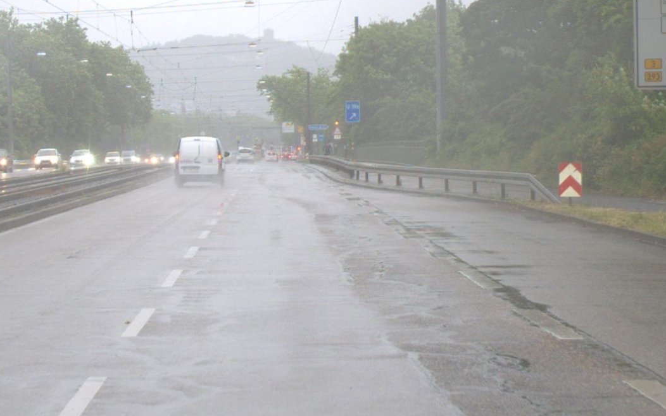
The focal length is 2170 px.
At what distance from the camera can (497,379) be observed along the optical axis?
1401 cm

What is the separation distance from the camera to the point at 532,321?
18847 mm

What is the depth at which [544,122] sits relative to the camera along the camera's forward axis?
72.6 meters

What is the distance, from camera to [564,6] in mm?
79396

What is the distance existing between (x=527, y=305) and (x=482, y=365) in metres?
5.60

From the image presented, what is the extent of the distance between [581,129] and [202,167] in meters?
16.3

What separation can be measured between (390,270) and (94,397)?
43.2ft

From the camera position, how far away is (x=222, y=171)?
75.7 m

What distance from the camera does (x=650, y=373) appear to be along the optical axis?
14715mm

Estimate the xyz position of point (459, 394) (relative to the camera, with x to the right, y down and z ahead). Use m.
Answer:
(0.77, 1.13, 13.19)

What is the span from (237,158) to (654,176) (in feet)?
71.3

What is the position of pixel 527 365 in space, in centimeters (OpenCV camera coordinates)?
(134, 108, 1497)

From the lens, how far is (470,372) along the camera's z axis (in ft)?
47.7

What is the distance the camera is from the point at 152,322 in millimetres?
18417

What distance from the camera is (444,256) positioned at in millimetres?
28925

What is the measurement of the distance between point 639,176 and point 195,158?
2200 centimetres

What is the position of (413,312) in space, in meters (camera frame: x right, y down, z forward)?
(0.72, 0.93, 19.55)
